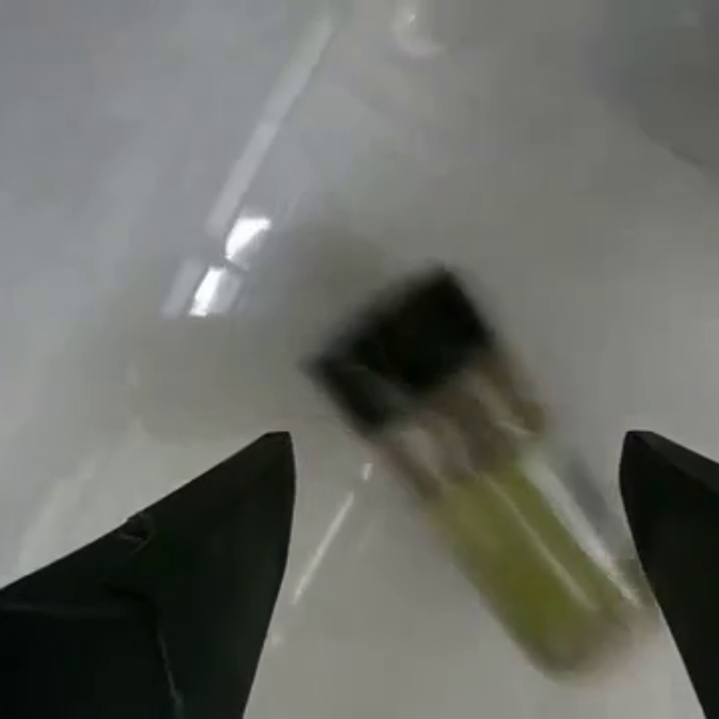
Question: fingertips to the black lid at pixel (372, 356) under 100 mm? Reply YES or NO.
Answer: YES

